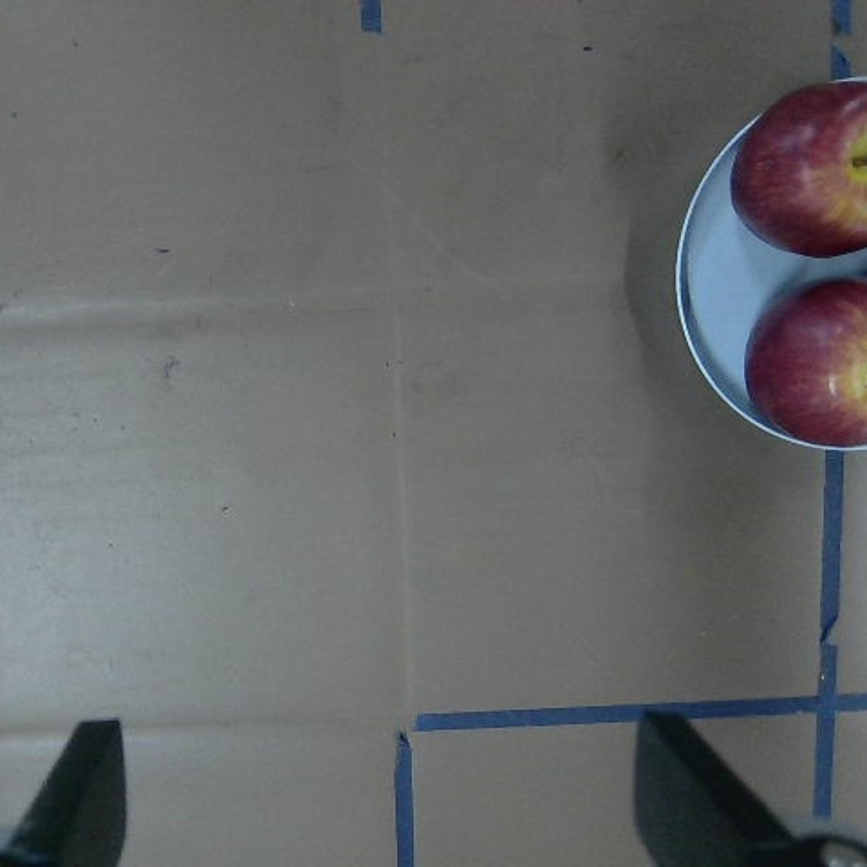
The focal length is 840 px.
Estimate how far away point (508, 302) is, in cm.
44.3
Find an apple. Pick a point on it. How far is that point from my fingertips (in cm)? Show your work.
Where the fingertips would meet: at (375, 738), depth ≈ 16.0 cm
Apple: at (808, 176), depth ≈ 36.4 cm
Ahead = object depth - fingertip depth = 36.4 - 16.0 = 20.4 cm
Right of the fingertips ≈ 20.4 cm
Down from the fingertips ≈ -17.1 cm
Distance = √(ahead² + right² + down²) = √(20.4² + 20.4² + (-17.1)²) = 33.5 cm
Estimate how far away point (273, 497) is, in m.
0.459
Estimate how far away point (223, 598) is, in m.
0.467
